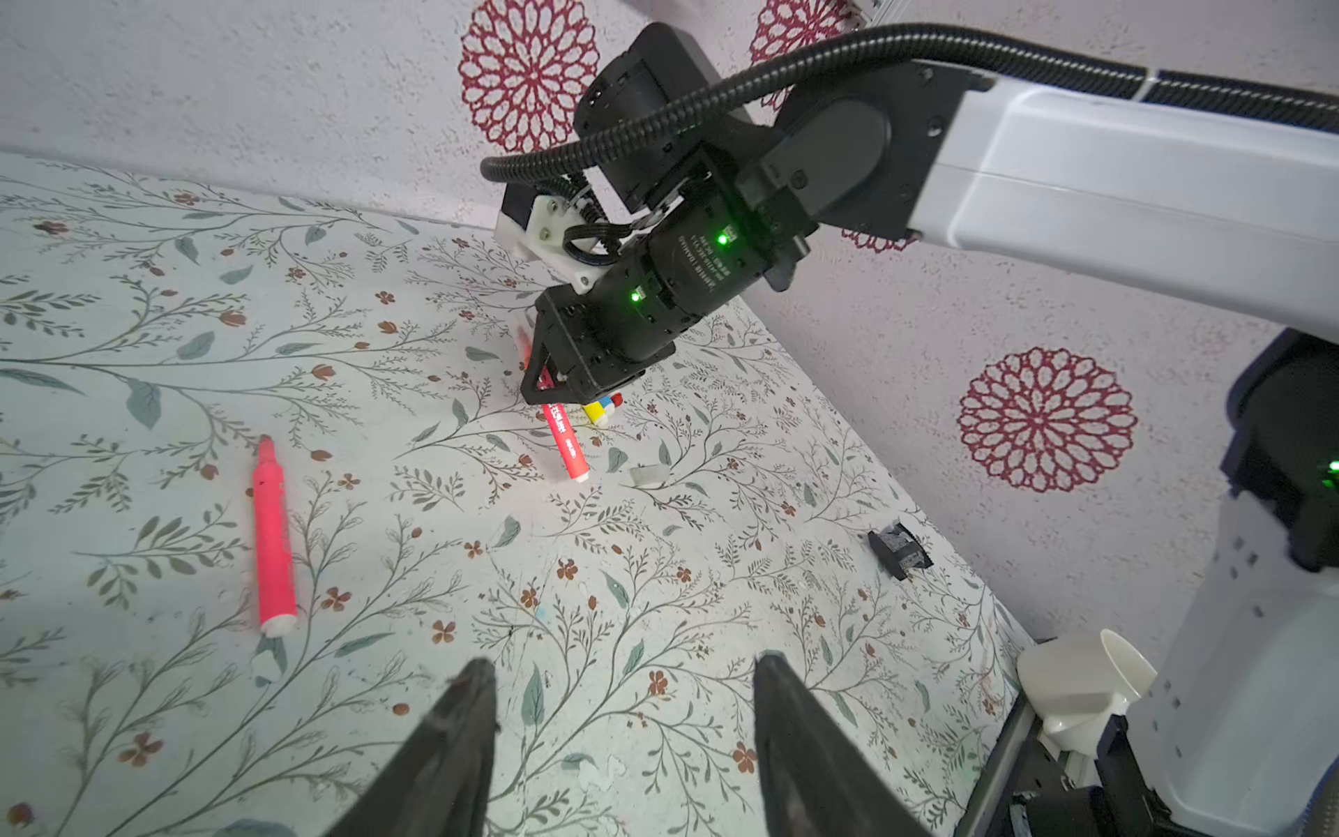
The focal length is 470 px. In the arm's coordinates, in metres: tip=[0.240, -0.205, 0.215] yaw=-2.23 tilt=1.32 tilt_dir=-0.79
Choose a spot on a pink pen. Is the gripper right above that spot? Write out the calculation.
Pink pen: at (267, 480)
Where the gripper would land: below the picture
Gap right in the picture ≈ -0.138 m
Gap up in the picture ≈ 0.147 m
Picture right, in the arm's axes = (cos(yaw), sin(yaw)) = (cos(-2.23), sin(-2.23)) = (-0.612, -0.790)
Picture up, in the arm's axes = (-sin(yaw), cos(yaw)) = (0.790, -0.612)
Move = gap right × picture right + gap up × picture up = -0.138 × (-0.612, -0.790) + 0.147 × (0.790, -0.612) = (0.201, 0.019) m
New position = tip + move = (0.240, -0.205) + (0.201, 0.019) = (0.441, -0.186) m
Length of the move = √(0.201² + 0.019²) = 0.202 m
Lined up (within 0.02 m)? 0.202 ≥ 0.02, so no
